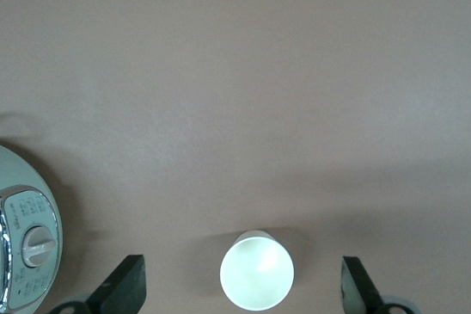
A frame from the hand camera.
side-to-side offset of the cup from fingertips
In cm, please.
1.0 right
Along the hand's up/down axis, how far is the cup from the gripper's pointing line? In cm, please.
10.5 down
Tell me how much farther the gripper must advance to line up with the cup. In cm, please.
18.5
